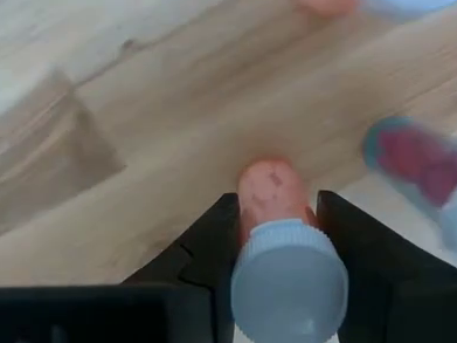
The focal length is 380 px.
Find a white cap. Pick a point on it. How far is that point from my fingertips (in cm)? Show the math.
Where the fingertips would meet: at (274, 212), depth ≈ 11.0 cm
White cap: at (289, 281), depth ≈ 7.3 cm
Forward = object depth − fingertip depth = 7.3 − 11.0 = -3.7 cm
Right of the fingertips ≈ 0.0 cm
Down from the fingertips ≈ 0.7 cm
Total distance = √(forward² + right² + down²) = √((-3.7)² + 0.0² + 0.7²) = 3.8 cm
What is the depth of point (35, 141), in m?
0.13
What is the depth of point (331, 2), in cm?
12.6
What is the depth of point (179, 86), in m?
0.13
